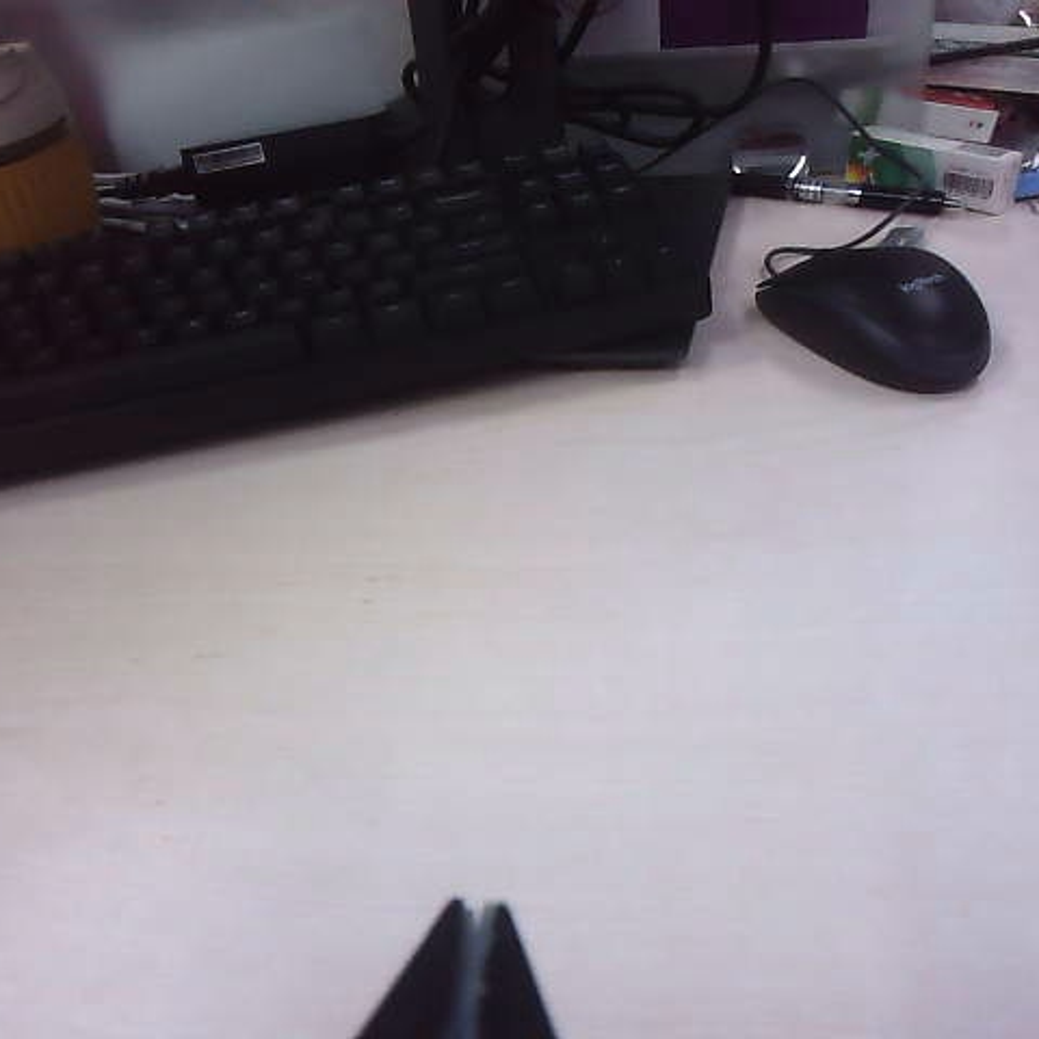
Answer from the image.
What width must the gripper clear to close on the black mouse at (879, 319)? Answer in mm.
57 millimetres.

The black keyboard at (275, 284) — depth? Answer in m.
0.411 metres.

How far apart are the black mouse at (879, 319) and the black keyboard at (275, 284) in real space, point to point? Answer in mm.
245 millimetres.

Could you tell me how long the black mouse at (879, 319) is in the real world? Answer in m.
0.089 metres.

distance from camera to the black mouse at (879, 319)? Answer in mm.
380 millimetres.

